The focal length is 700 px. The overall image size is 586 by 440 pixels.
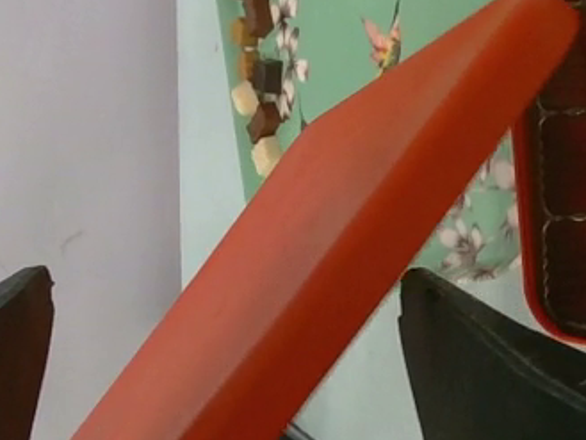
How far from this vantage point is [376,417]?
0.49 m

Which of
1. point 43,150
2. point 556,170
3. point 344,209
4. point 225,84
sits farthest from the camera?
point 43,150

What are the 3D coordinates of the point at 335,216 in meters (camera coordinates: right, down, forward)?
(0.008, -0.001, 0.131)

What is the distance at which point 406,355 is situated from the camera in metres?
0.14

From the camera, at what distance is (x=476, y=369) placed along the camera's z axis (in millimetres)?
104

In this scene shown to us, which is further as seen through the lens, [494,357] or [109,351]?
[109,351]

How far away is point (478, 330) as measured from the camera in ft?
0.35

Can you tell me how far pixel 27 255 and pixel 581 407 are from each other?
749mm

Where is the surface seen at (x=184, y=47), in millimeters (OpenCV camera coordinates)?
(-118, -187, 740)

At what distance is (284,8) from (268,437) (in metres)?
0.48

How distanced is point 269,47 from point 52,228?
347mm

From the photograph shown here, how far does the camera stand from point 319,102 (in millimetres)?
517

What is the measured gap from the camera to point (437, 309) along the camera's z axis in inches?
4.82

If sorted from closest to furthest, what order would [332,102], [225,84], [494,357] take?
1. [494,357]
2. [332,102]
3. [225,84]

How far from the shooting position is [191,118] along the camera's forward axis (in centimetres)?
73.4

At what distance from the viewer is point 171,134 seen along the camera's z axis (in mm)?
815

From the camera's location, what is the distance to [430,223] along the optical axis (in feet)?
0.40

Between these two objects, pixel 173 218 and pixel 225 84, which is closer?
pixel 225 84

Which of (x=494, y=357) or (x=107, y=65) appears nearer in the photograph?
(x=494, y=357)

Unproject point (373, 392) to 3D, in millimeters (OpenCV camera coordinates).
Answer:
(55, 119, 494)

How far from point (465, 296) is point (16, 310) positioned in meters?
0.08

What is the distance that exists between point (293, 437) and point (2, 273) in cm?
36.9
